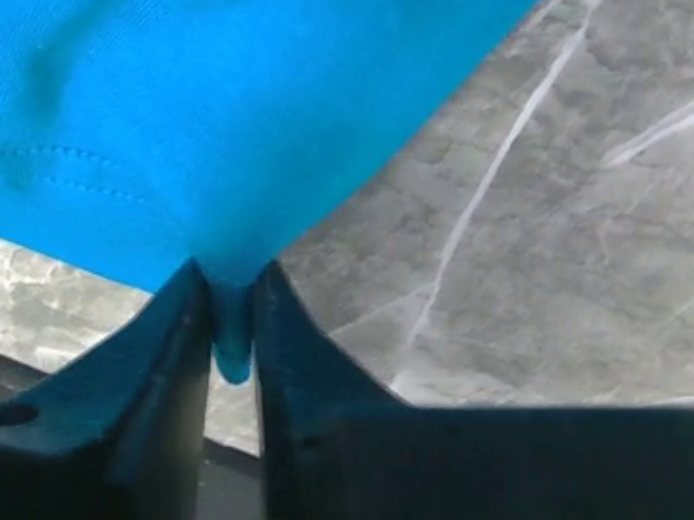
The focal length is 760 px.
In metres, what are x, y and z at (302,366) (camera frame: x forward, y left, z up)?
(0.093, 0.006, -0.013)

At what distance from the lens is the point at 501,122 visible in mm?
128

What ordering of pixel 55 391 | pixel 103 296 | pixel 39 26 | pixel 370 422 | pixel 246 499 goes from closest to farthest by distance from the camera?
pixel 370 422, pixel 55 391, pixel 39 26, pixel 103 296, pixel 246 499

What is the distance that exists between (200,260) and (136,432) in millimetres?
68

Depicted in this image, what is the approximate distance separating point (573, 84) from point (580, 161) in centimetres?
1.5

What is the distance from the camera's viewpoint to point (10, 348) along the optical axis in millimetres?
168

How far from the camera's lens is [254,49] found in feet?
0.377

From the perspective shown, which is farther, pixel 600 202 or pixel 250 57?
pixel 600 202

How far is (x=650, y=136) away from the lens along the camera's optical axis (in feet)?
0.421

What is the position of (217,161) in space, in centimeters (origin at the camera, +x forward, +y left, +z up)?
(12.5, 2.2, 1.6)

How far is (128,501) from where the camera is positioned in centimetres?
6.6

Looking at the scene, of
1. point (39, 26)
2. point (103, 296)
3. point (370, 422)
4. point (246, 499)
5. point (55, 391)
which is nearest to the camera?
point (370, 422)

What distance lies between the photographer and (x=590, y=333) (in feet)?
0.509

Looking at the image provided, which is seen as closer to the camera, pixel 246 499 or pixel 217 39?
pixel 217 39

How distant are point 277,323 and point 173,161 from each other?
3.7 centimetres

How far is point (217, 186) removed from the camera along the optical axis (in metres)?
0.128

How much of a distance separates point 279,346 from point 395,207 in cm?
4.9

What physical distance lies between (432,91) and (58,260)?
3.15 inches

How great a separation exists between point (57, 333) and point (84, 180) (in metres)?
0.047

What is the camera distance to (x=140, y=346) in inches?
3.83

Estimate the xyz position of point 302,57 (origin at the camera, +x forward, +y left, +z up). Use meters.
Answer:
(0.115, 0.007, 0.031)

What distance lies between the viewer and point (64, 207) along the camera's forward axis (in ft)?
0.445

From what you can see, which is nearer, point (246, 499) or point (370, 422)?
point (370, 422)
